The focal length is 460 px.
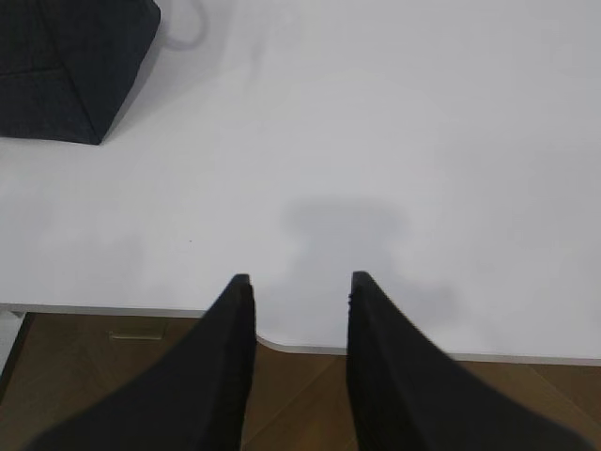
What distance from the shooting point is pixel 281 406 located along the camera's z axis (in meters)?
1.017

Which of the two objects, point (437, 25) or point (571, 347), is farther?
point (437, 25)

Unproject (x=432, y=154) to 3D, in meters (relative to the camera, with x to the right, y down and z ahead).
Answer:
(0.125, -0.052, 0.445)

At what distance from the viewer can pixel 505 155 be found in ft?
1.449

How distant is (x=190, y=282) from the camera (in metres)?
0.379

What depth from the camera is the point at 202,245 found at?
39.8 centimetres

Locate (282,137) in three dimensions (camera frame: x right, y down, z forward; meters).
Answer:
(-0.021, -0.071, 0.464)

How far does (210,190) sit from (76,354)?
89.2 cm

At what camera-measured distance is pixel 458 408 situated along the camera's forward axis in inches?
2.56

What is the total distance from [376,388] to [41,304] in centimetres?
36.6

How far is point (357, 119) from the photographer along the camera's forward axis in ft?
1.559

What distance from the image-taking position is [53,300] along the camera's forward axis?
37.5cm

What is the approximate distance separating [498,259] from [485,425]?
13.74 inches

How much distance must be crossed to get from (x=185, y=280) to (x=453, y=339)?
0.705 ft

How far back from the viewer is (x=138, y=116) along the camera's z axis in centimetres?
48.8

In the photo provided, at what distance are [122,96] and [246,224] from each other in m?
0.201

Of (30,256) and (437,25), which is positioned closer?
(30,256)

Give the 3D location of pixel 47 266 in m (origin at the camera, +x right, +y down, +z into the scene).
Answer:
(-0.216, 0.049, 0.393)

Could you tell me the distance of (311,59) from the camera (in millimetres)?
531

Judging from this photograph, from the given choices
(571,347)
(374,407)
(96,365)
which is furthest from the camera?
(96,365)

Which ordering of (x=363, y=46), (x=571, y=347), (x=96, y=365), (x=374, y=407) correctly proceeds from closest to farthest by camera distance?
(x=374, y=407)
(x=571, y=347)
(x=363, y=46)
(x=96, y=365)

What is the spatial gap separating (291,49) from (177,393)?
518mm

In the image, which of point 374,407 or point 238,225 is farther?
point 238,225
